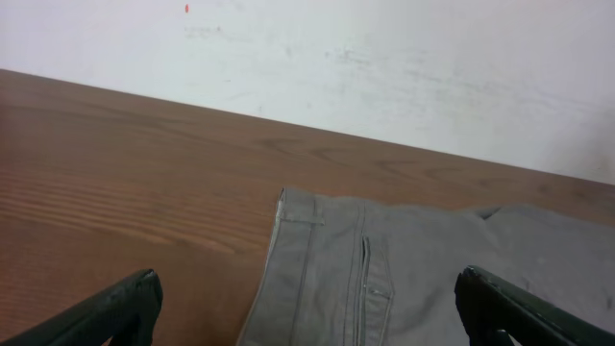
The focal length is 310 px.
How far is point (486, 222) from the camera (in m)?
0.458
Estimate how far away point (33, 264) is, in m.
0.260
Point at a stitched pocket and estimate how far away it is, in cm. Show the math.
Position in the image: (377, 286)
Edge pixels: (360, 291), (392, 293)
Size in the image = √((392 - 360)² + (293 - 291)²) = 32 px
True size ≈ 3.3 cm
Distance = focal length × true size / size in the image = 310 × 3.3 / 32 = 32.0 cm
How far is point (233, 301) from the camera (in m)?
0.271
